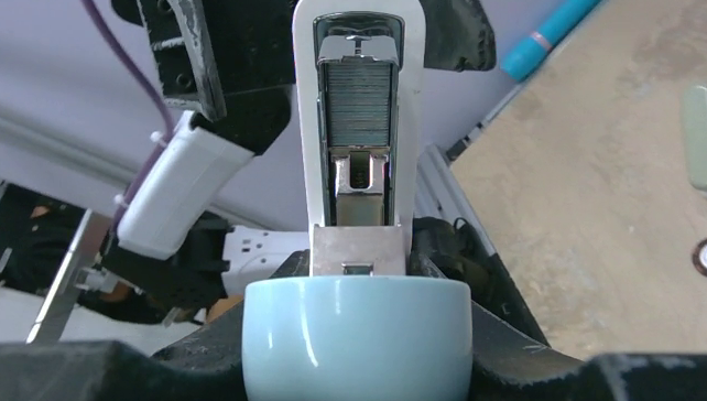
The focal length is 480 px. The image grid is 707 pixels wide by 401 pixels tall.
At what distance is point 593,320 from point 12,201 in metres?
1.16

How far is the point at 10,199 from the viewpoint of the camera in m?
1.06

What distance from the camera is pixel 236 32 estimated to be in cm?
20.9

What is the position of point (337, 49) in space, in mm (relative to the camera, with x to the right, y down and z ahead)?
(-3, -32, 101)

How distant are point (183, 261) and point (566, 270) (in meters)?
0.41

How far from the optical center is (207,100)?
145 millimetres

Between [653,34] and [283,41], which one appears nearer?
[283,41]

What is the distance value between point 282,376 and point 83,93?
0.70 meters

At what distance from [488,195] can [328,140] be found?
0.60m

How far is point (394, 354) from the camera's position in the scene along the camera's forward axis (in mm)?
64

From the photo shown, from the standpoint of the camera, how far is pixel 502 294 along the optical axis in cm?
58.1

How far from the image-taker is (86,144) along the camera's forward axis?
697 mm

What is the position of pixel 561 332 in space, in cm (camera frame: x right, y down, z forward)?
(22.5, 14.3, 51.0)

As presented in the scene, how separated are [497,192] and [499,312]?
6.85 inches

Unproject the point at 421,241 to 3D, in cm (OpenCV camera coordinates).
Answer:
(7.4, 4.5, 52.1)

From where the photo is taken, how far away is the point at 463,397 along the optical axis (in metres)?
0.07

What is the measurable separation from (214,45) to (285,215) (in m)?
0.66

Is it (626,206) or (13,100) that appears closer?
(626,206)

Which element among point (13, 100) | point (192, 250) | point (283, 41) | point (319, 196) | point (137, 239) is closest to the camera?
point (319, 196)

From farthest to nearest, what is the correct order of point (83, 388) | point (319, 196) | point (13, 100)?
point (13, 100), point (319, 196), point (83, 388)

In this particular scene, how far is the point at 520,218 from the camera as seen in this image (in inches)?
24.14

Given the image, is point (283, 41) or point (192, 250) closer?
point (283, 41)

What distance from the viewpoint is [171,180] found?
39.4 centimetres
